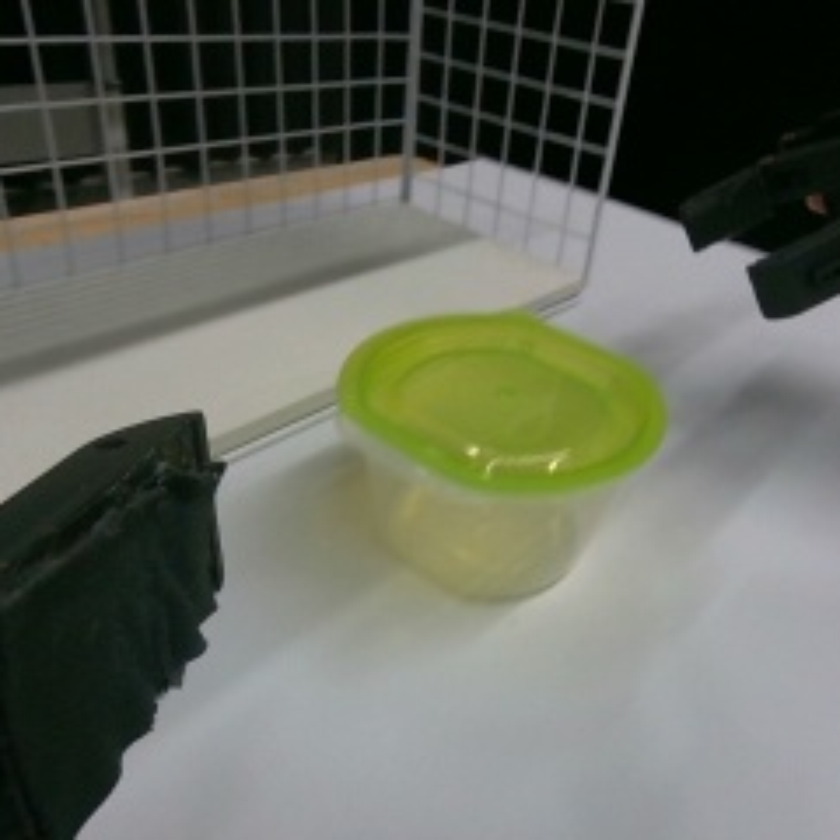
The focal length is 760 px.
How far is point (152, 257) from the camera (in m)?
0.400
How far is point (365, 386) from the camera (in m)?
0.242
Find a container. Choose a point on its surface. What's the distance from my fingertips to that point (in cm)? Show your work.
Where the fingertips would meet: at (579, 470), depth ≈ 11.4 cm
Container: at (502, 418), depth ≈ 24.5 cm
Ahead = object depth − fingertip depth = 24.5 − 11.4 = 13.1 cm
Right of the fingertips ≈ -1.4 cm
Down from the fingertips ≈ -0.8 cm
Straight-line distance = √(ahead² + right² + down²) = √(13.1² + (-1.4)² + (-0.8)²) = 13.2 cm
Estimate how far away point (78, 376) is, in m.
0.303
